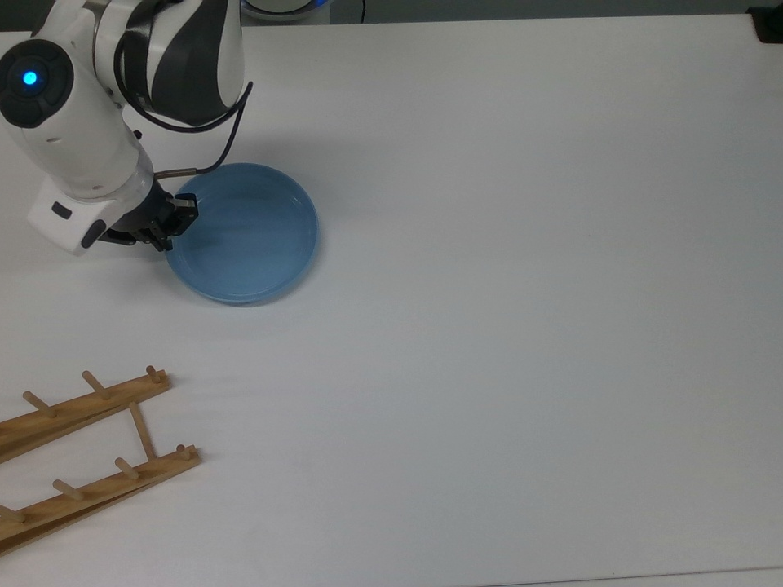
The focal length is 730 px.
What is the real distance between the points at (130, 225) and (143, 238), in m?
0.097
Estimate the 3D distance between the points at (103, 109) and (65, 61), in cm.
4.9
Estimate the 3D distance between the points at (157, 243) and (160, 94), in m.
0.289
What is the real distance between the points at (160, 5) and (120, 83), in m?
0.076
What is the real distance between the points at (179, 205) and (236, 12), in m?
0.248
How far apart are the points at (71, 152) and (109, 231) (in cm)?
23.5
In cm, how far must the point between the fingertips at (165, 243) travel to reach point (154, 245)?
1.8
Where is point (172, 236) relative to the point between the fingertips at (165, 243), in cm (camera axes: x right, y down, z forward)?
1.3, -0.8, -1.7
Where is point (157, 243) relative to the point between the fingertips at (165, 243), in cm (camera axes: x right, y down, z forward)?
-0.2, 0.2, -2.8
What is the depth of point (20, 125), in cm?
58.0
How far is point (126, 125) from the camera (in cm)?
69.4
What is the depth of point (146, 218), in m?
0.771
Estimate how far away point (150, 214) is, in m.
0.772
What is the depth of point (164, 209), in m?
0.806
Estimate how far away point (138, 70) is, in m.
0.624
